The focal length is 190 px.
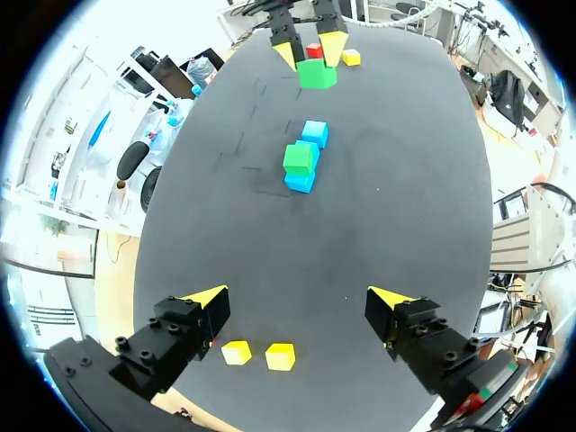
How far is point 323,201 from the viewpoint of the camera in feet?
0.837

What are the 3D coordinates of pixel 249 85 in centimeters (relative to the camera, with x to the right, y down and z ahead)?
(-10.8, -31.0, 34.7)

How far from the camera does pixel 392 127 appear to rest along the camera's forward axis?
253 millimetres

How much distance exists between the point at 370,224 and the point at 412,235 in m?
0.062

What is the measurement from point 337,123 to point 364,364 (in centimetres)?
36.7

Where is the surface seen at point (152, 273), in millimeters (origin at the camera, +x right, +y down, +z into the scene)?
(-304, 112, 303)

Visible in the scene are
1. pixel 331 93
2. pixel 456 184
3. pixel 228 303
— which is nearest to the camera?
pixel 228 303

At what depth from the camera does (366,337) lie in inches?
8.06

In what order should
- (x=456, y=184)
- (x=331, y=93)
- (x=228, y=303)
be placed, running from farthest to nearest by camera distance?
(x=331, y=93) > (x=456, y=184) > (x=228, y=303)

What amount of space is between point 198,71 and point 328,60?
1.959 m

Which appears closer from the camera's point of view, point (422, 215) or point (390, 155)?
point (422, 215)

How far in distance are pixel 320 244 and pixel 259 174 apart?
143 millimetres

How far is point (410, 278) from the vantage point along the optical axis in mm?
208

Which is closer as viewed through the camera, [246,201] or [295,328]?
[295,328]

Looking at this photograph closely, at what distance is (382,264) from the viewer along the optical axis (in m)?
0.221

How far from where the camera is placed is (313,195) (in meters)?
0.260

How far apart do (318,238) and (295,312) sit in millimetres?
105

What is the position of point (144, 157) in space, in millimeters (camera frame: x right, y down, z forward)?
(-915, -380, 818)

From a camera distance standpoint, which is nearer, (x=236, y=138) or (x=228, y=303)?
(x=228, y=303)

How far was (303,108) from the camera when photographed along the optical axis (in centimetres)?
29.7

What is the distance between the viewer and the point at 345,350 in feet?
0.679

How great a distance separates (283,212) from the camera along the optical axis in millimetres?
265

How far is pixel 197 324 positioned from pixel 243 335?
0.224 m
